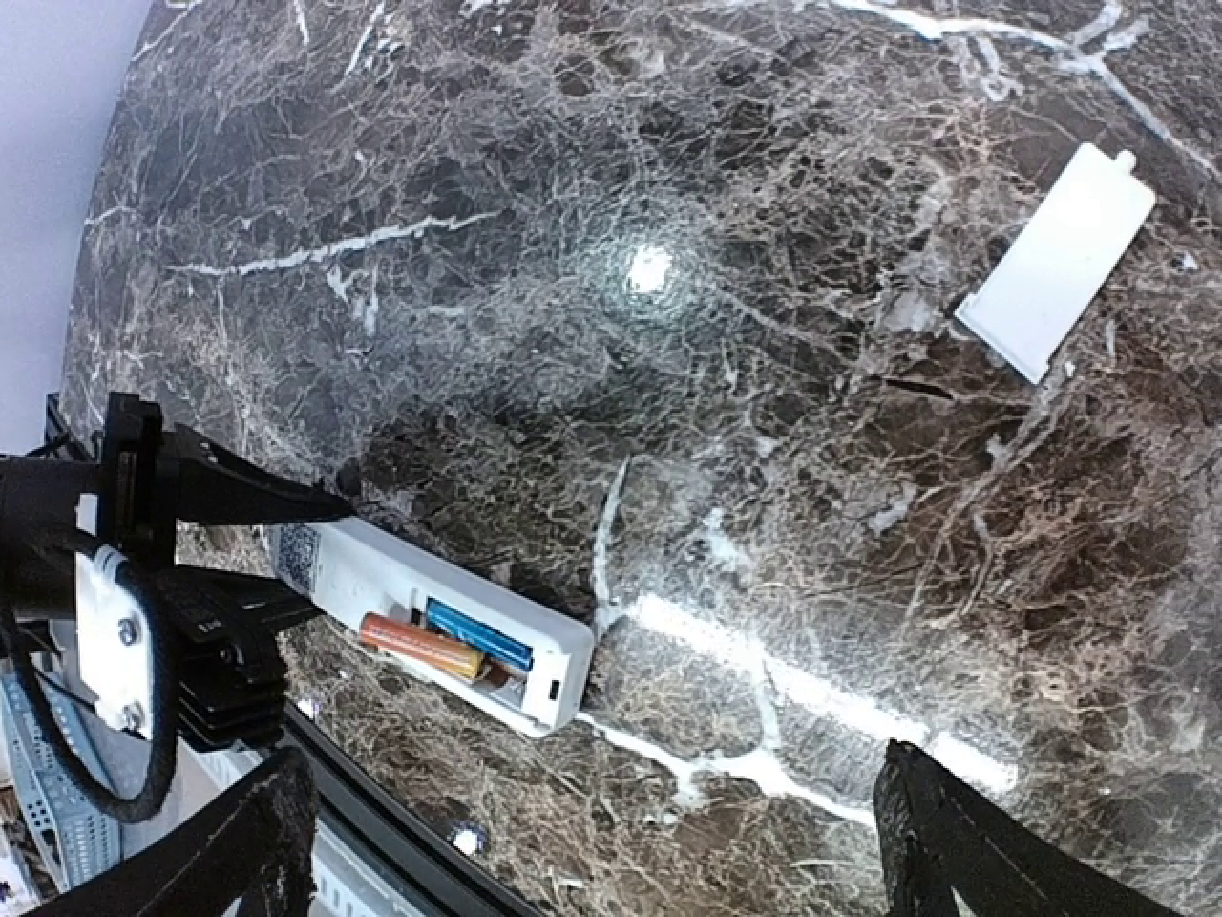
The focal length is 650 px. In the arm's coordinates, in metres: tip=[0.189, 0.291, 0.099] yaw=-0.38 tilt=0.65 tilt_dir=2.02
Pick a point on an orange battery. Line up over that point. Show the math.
Orange battery: at (401, 639)
Spot straight below the gripper: (756, 640)
Offset right in the image: about -0.108 m
Offset up in the image: about -0.009 m
Image right, in the arm's axes = (cos(yaw), sin(yaw)) = (cos(-0.38), sin(-0.38)) = (0.929, -0.371)
Image up, in the arm's axes = (-sin(yaw), cos(yaw)) = (0.371, 0.929)
Move = offset right * image right + offset up * image up = -0.108 * (0.929, -0.371) + (-0.009) * (0.371, 0.929) = (-0.104, 0.032) m
New position = tip + move = (0.189, 0.291) + (-0.104, 0.032) = (0.085, 0.323) m
Distance to move = sqrt((-0.104)^2 + 0.032^2) = 0.109 m
Lined up before moving (within 0.02 m)? 0.109 >= 0.02, so no
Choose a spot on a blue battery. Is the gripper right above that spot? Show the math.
Blue battery: at (451, 621)
Spot straight below the gripper: (756, 640)
Offset right in the image: about -0.093 m
Offset up in the image: about -0.002 m
Image right, in the arm's axes = (cos(yaw), sin(yaw)) = (cos(-0.38), sin(-0.38)) = (0.929, -0.371)
Image up, in the arm's axes = (-sin(yaw), cos(yaw)) = (0.371, 0.929)
Move = offset right * image right + offset up * image up = -0.093 * (0.929, -0.371) + (-0.002) * (0.371, 0.929) = (-0.087, 0.033) m
New position = tip + move = (0.189, 0.291) + (-0.087, 0.033) = (0.102, 0.324) m
Distance to move = sqrt((-0.087)^2 + 0.033^2) = 0.093 m
Lined up (within 0.02 m)? 0.093 >= 0.02, so no
